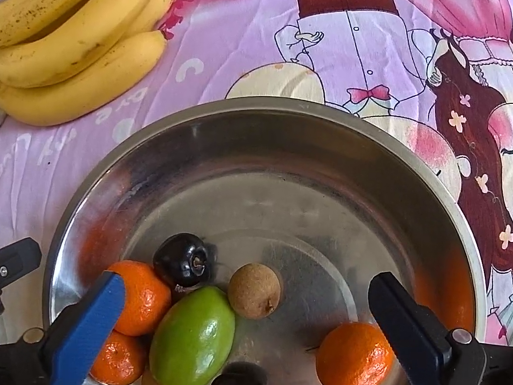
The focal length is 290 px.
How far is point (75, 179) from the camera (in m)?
0.187
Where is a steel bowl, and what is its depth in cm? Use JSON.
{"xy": [406, 156], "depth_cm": 12.0}
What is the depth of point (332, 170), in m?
0.148
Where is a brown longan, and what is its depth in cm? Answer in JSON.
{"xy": [254, 291], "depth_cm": 12.6}
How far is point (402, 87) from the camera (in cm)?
15.8
